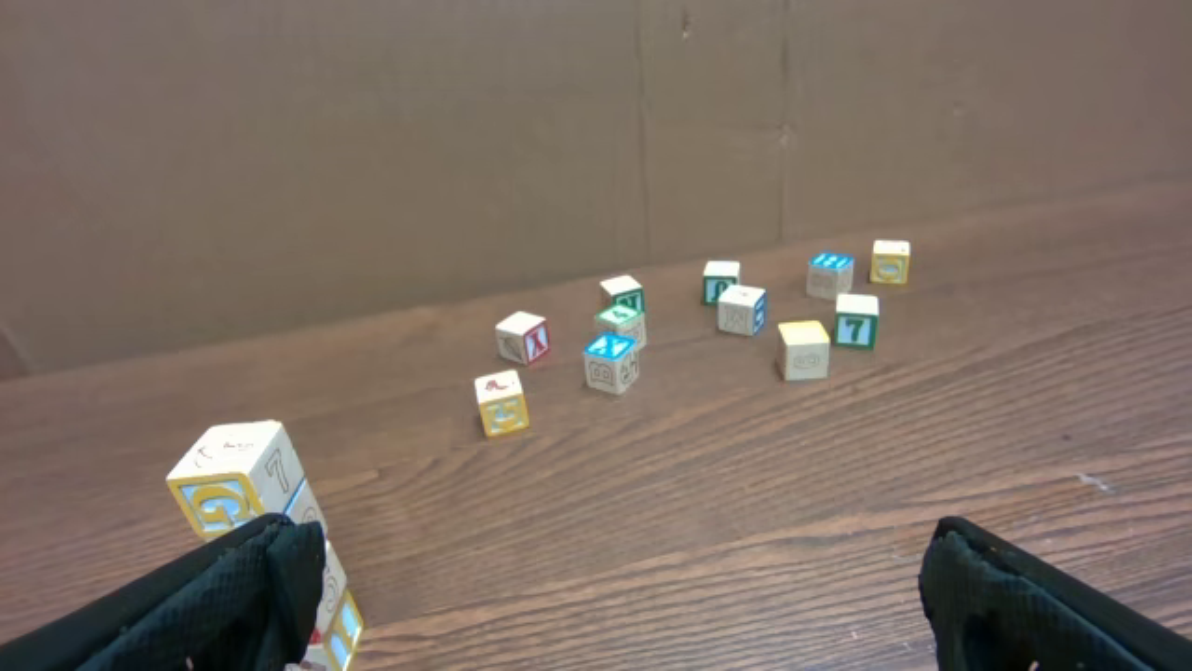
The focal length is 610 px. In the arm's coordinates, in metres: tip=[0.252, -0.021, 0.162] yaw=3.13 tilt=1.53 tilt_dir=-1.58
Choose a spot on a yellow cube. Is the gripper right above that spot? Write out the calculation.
Yellow cube: pixel (498, 388)
Going straight down, the gripper lands: below the picture
Gap right in the picture ≈ -0.081 m
Gap up in the picture ≈ 0.277 m
Picture right, in the arm's axes = (cos(yaw), sin(yaw)) = (cos(3.13), sin(3.13)) = (-1.000, 0.012)
Picture up, in the arm's axes = (-sin(yaw), cos(yaw)) = (-0.012, -1.000)
Move = gap right × picture right + gap up × picture up = -0.081 × (-1.000, 0.012) + 0.277 × (-0.012, -1.000) = (0.078, -0.278) m
Goal = tip + move = (0.252, -0.021) + (0.078, -0.278) = (0.330, -0.299) m
Distance to move = √(0.078² + (-0.278)²) = 0.289 m
Lined up (within 0.02 m)? 0.289 ≥ 0.02, so no
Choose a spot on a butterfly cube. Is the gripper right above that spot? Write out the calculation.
Butterfly cube: pixel (609, 353)
Going straight down, the gripper lands: below the picture
Gap right in the picture ≈ -0.005 m
Gap up in the picture ≈ 0.310 m
Picture right, in the arm's axes = (cos(yaw), sin(yaw)) = (cos(3.13), sin(3.13)) = (-1.000, 0.012)
Picture up, in the arm's axes = (-sin(yaw), cos(yaw)) = (-0.012, -1.000)
Move = gap right × picture right + gap up × picture up = -0.005 × (-1.000, 0.012) + 0.310 × (-0.012, -1.000) = (0.001, -0.310) m
Goal = tip + move = (0.252, -0.021) + (0.001, -0.310) = (0.253, -0.331) m
Distance to move = √(0.001² + (-0.310)²) = 0.310 m
Lined up (within 0.02 m)? 0.310 ≥ 0.02, so no
